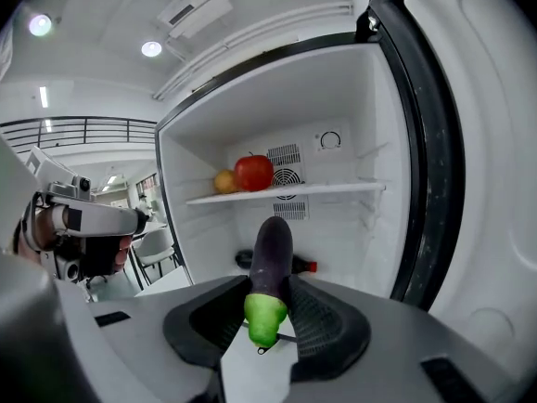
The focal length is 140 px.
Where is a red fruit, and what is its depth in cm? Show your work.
Position in the image: (254, 170)
Endpoints: (235, 173), (273, 173)
Span in the image = 273 - 235 = 38 px
Real span: about 7.3 cm
Distance = focal length * real span / span in the image = 140 * 7.3 / 38 = 26.9 cm
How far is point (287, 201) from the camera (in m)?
0.374
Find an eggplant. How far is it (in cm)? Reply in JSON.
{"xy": [264, 307], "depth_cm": 8.7}
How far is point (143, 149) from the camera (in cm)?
319.8
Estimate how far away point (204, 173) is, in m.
0.334
